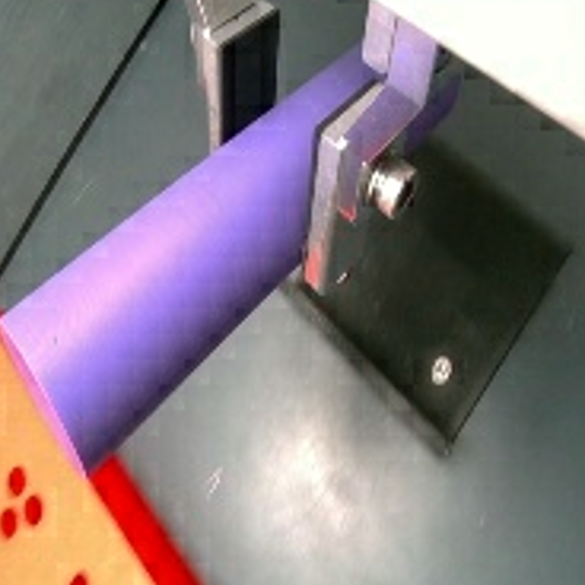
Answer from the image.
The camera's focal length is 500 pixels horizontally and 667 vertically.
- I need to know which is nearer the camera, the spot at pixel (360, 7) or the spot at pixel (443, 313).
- The spot at pixel (443, 313)
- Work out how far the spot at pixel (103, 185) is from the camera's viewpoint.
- 0.390 m
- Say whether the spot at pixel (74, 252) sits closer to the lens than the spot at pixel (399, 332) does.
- No
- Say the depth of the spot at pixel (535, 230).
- 0.268 m
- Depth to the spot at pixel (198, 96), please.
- 0.381 m
